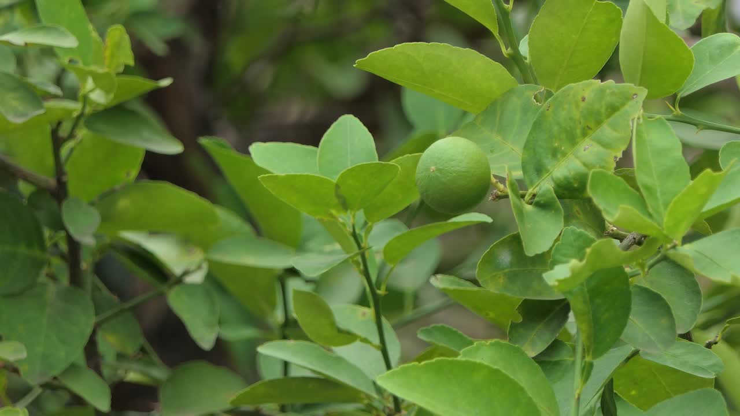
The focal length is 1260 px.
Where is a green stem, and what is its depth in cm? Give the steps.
Location: (376, 309)
Edge pixels: (354, 219), (399, 411)
Span in the image = sqrt((399 - 354)**2 + (411 - 219)**2) = 197 px
Physical span ~ 11.1 cm
Distance = focal length * physical span / span in the image = 1260 * 11.1 / 197 = 71.0 cm
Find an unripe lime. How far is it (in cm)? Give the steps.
Location: (453, 175)
Edge pixels: (437, 210), (468, 140)
Span in the image = sqrt((468 - 437)**2 + (210 - 140)**2) = 77 px
Physical span ~ 3.7 cm
Distance = focal length * physical span / span in the image = 1260 * 3.7 / 77 = 60.5 cm
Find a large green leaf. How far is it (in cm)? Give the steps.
Location: (443, 73)
Edge pixels: (359, 60), (513, 86)
Span in the image = sqrt((513 - 359)**2 + (86 - 60)**2) = 156 px
Physical span ~ 7.9 cm
Distance = focal length * physical span / span in the image = 1260 * 7.9 / 156 = 63.8 cm
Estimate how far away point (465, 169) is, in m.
0.60
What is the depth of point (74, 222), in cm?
79.2
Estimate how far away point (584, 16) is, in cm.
62.7
